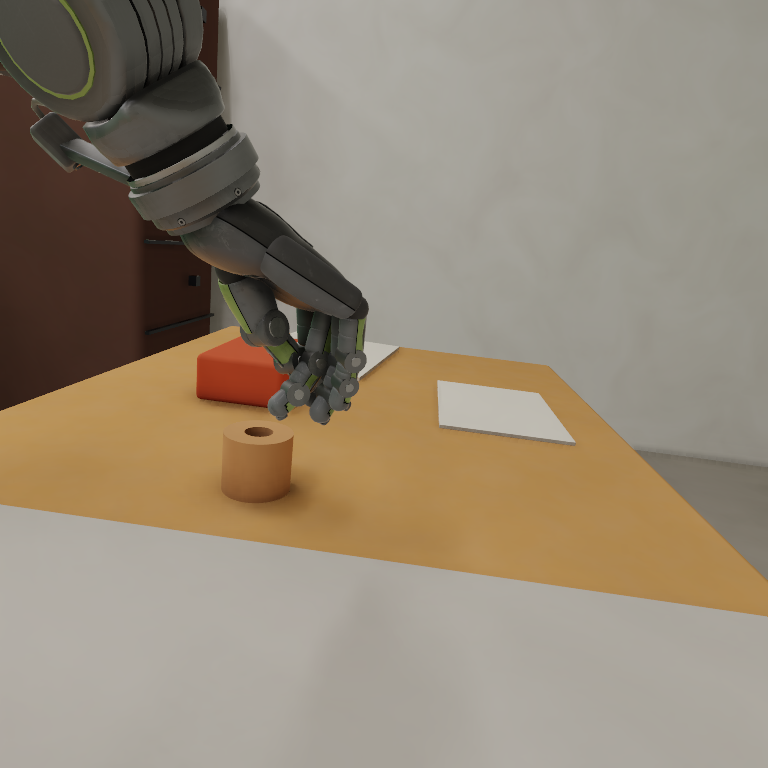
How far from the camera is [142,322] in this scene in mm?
2374

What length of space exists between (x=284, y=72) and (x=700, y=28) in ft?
6.912

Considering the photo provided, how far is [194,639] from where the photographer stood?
312 millimetres

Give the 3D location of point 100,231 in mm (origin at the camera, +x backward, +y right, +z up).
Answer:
(-2266, -1212, 652)

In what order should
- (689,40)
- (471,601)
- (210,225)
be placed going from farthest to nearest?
(689,40)
(471,601)
(210,225)

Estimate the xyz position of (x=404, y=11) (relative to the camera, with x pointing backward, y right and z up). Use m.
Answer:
(-2.714, 0.105, 1.906)

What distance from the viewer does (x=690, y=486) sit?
2689 mm

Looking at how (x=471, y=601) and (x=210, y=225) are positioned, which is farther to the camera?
(x=471, y=601)

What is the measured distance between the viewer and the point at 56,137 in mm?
290

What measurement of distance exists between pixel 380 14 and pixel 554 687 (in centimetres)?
319.0

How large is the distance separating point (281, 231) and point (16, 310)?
2665mm

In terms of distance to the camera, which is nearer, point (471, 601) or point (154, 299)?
point (471, 601)

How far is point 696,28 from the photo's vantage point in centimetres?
262.0

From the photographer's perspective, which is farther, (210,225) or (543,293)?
(543,293)

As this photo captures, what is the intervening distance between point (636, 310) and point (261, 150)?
7.446 feet

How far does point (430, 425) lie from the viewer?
2.602 feet

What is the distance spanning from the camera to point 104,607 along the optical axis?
1.081 feet

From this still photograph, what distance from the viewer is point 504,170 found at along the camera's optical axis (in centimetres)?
285.3

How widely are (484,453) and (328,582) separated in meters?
0.373

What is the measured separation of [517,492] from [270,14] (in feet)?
10.110

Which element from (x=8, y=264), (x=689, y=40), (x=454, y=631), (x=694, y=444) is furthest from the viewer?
(x=694, y=444)

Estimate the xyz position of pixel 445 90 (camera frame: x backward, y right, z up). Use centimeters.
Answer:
(-278.5, 32.3, 154.1)

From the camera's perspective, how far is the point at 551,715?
0.288m
